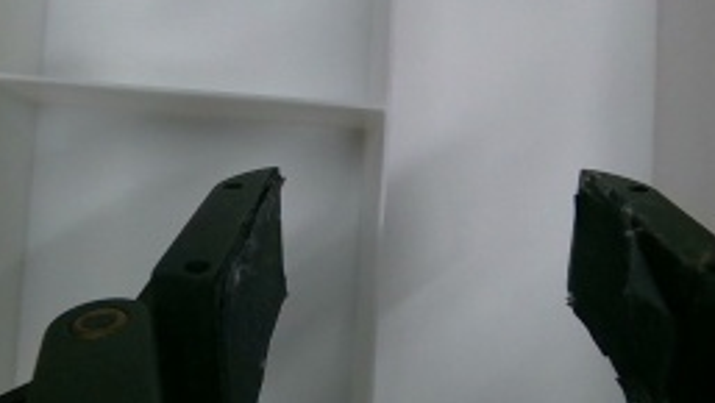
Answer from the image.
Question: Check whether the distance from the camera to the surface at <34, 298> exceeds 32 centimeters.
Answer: no

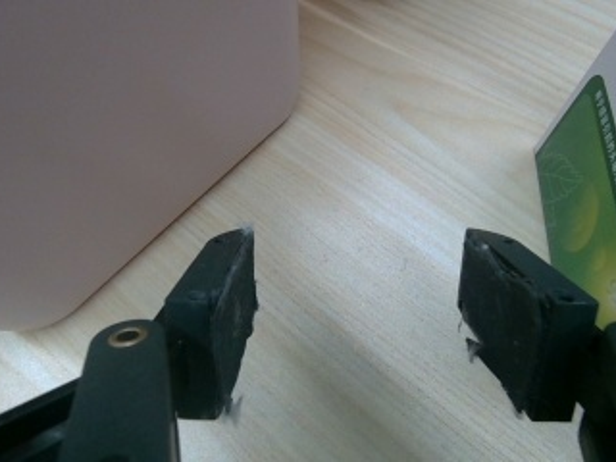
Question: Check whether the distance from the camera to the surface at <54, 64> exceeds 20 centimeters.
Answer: no

